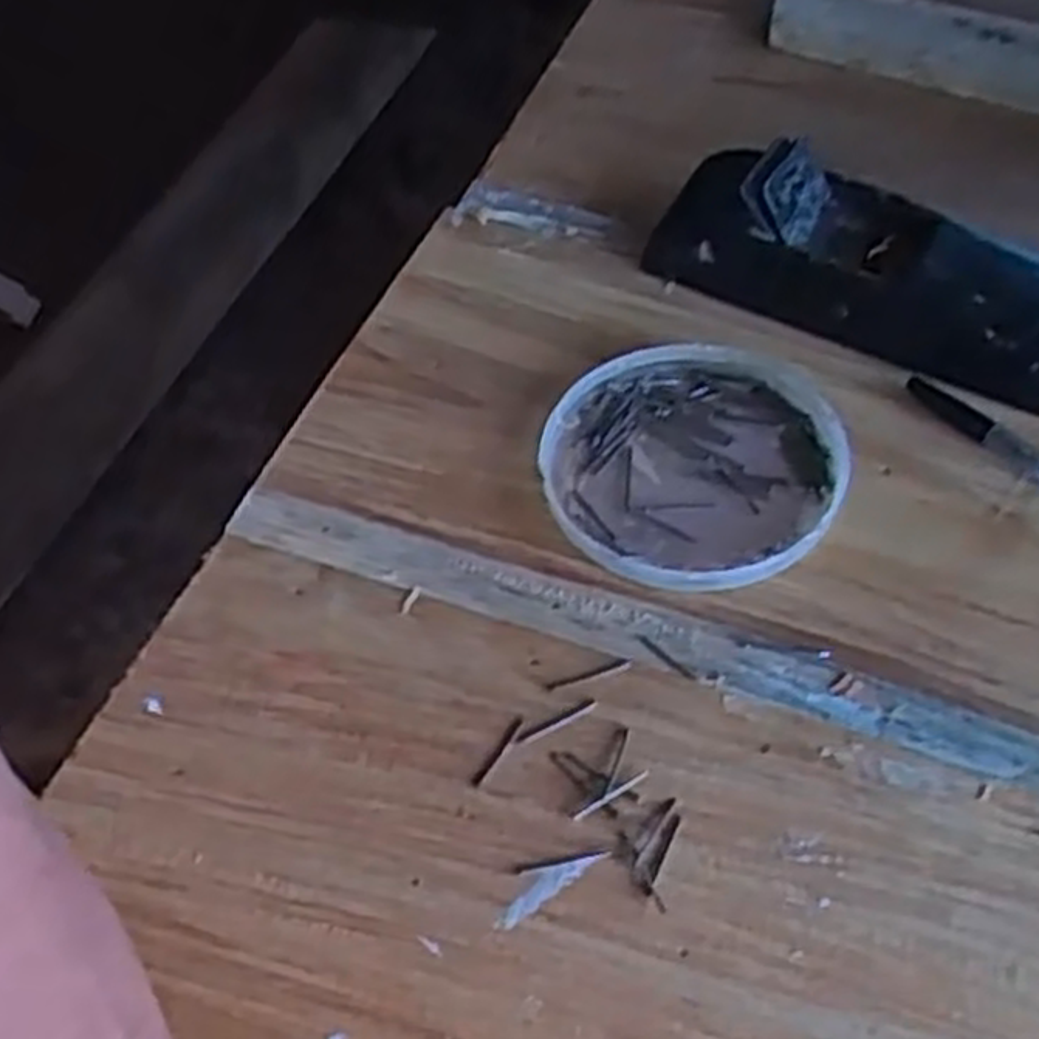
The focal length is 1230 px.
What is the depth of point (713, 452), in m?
0.499
